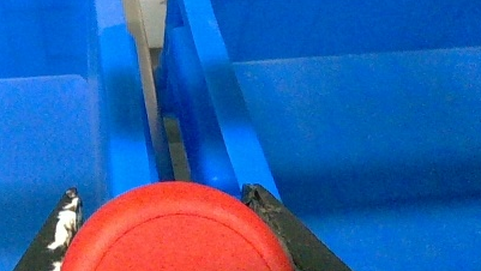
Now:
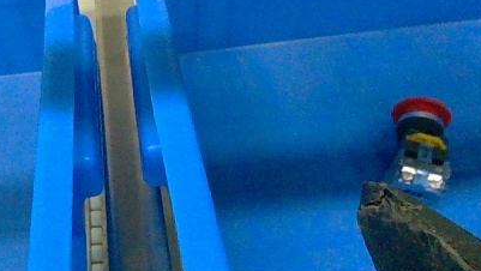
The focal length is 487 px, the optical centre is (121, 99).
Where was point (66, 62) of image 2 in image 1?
[127, 87]
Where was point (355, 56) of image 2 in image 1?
[355, 77]
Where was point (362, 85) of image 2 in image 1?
[362, 106]
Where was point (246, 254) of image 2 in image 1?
hidden
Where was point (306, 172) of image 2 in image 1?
[313, 189]
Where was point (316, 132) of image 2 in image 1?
[321, 150]
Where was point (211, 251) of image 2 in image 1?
out of view
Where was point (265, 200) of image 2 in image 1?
hidden
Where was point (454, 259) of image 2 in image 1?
on the gripper
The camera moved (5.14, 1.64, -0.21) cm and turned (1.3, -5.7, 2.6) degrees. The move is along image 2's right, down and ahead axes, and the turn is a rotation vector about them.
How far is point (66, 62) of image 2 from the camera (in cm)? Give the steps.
Match in image 1: (127, 87)
Lens distortion: small
Corrected for the turn = (127, 87) rotated by (-1.3, 5.7, -2.6) degrees = (175, 97)
Parallax in x = 175 − 66 = 109 px
Pixels from centre = 175 − 121 = 54 px
Depth = (focal length × move right − pixels from centre × move ahead) / parallax = (487 × 5.14 − 54 × (-0.21)) / 109 = (2503.18 − (-11.34)) / 109 = 2514.52 / 109 = 23.1 cm
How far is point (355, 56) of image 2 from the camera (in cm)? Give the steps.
Match in image 1: (355, 77)
Lens distortion: small
Corrected for the turn = (355, 77) rotated by (-1.3, 5.7, -2.6) degrees = (416, 75)
Parallax in x = 416 − 355 = 61 px
Pixels from centre = 416 − 121 = 295 px
Depth = (focal length × move right − pixels from centre × move ahead) / parallax = (487 × 5.14 − 295 × (-0.21)) / 61 = (2503.18 − (-61.95)) / 61 = 2565.13 / 61 = 42.1 cm
